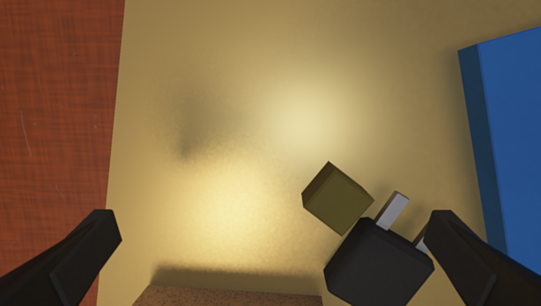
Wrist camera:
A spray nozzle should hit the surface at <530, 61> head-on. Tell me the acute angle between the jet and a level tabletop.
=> 90°
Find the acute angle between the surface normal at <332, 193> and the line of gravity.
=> 0°
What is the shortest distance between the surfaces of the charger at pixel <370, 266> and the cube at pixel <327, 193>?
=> 0.8cm
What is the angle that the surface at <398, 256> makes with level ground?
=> 0°
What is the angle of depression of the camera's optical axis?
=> 80°
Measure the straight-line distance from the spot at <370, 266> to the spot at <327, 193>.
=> 4.2cm
